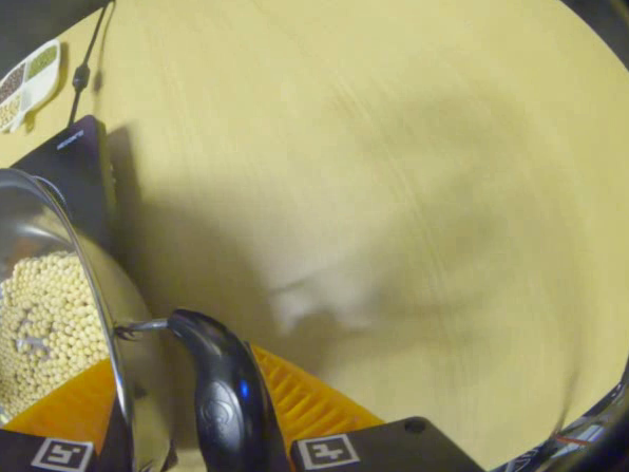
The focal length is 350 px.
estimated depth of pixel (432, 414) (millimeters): 150
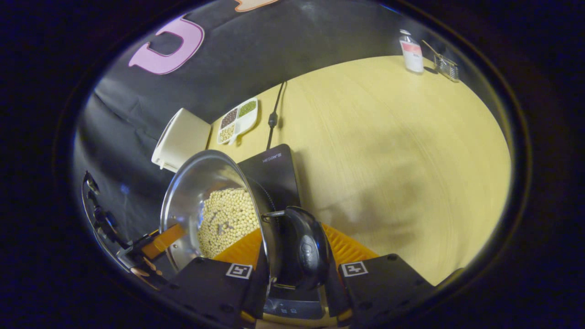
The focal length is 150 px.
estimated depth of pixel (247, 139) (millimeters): 331
